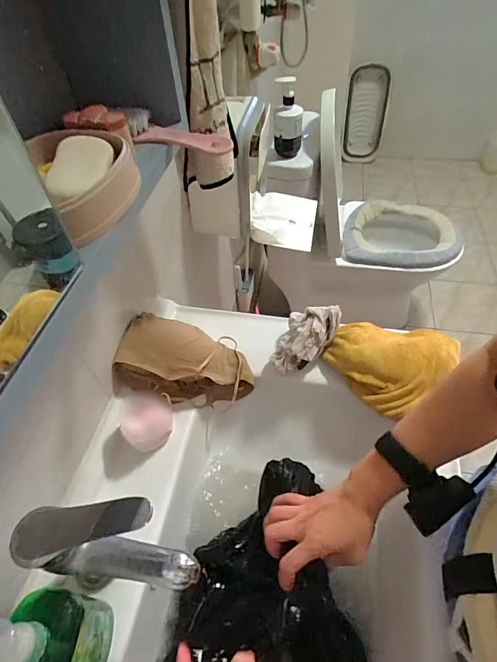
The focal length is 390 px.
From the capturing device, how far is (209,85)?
426 millimetres

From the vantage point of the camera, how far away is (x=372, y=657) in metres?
0.422

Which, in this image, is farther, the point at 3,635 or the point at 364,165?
the point at 364,165

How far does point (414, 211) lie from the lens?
4.764 feet

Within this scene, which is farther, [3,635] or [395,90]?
[395,90]

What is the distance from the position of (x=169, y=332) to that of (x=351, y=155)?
6.821ft

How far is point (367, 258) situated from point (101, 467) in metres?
1.050

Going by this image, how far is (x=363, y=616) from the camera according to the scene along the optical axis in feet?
1.462

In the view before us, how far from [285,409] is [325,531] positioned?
0.216m

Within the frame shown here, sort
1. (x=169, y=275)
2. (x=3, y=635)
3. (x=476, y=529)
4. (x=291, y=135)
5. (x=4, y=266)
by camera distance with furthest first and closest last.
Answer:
1. (x=4, y=266)
2. (x=291, y=135)
3. (x=169, y=275)
4. (x=476, y=529)
5. (x=3, y=635)

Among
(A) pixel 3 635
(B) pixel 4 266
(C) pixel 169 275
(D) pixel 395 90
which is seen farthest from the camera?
(D) pixel 395 90

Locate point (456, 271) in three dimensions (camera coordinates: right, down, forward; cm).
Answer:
(92.0, -26.0, 172.7)

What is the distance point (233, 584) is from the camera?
47.0 centimetres

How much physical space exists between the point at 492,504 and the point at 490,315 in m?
1.435

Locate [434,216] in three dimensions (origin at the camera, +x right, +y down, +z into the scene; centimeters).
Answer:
(68.1, -41.9, 143.6)

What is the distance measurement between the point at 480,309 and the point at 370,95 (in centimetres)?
136.4

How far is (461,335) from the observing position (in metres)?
1.535

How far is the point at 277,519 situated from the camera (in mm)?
457

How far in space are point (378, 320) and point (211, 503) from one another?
111.5cm

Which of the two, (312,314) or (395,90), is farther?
(395,90)

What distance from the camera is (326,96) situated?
3.899ft

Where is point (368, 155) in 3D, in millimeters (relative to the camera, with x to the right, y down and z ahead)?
(716, -1040, 2328)

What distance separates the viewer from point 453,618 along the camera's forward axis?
0.348 metres
